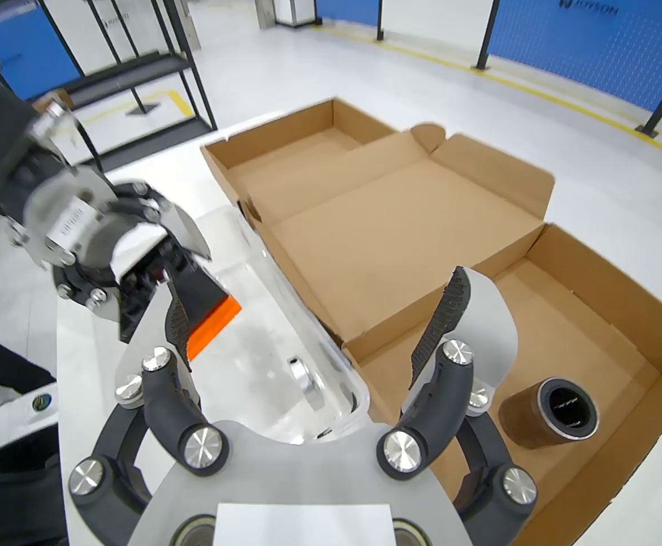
Which is farther from the spot the photo was taken from, pixel x=476, y=137 or the sleeve located at x=549, y=421?
Pixel x=476, y=137.
Looking at this photo, would you say pixel x=133, y=223 is nearer to the camera than pixel x=527, y=448?
Yep.
Depth of pixel x=584, y=259 from the viewer?
Approx. 332 mm.
